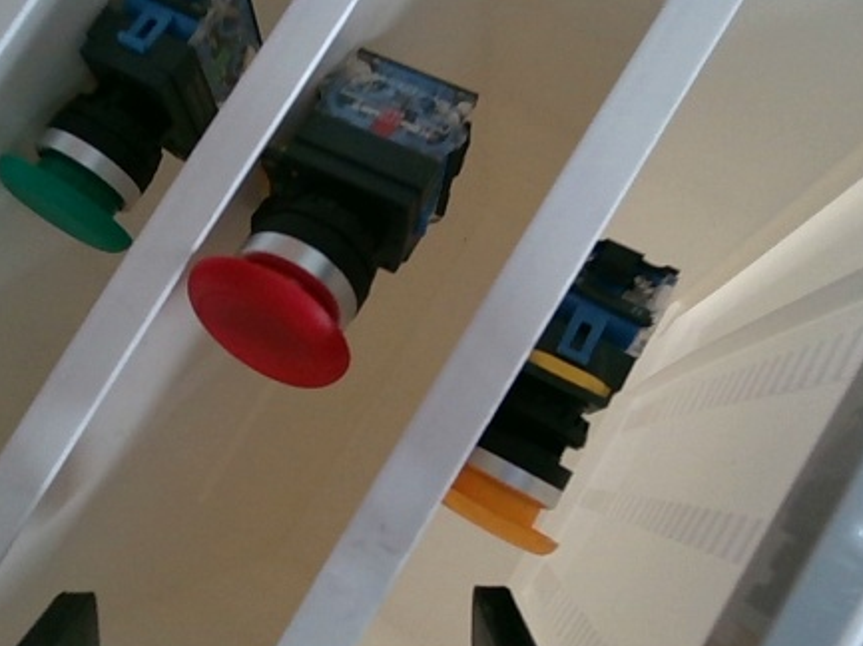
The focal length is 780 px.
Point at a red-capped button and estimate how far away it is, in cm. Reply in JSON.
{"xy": [266, 308], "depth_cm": 15.5}
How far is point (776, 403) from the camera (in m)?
0.179
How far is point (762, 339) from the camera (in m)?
0.220
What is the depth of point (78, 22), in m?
0.188
